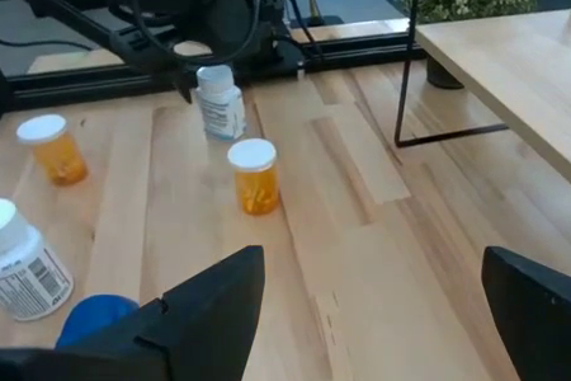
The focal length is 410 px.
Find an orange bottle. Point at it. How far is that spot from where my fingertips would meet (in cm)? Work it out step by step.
Where the fingertips would meet: at (380, 261), depth ≈ 10.9 cm
Orange bottle: at (42, 132), depth ≈ 40.9 cm
Ahead = object depth - fingertip depth = 40.9 - 10.9 = 30.0 cm
Right of the fingertips ≈ -30.9 cm
Down from the fingertips ≈ -7.7 cm
Straight-line distance = sqrt(ahead^2 + right^2 + down^2) = sqrt(30.0^2 + (-30.9)^2 + (-7.7)^2) = 43.8 cm
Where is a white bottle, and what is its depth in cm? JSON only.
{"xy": [10, 263], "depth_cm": 29.0}
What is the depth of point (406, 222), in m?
0.414
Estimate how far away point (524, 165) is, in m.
0.485
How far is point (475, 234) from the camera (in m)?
0.404
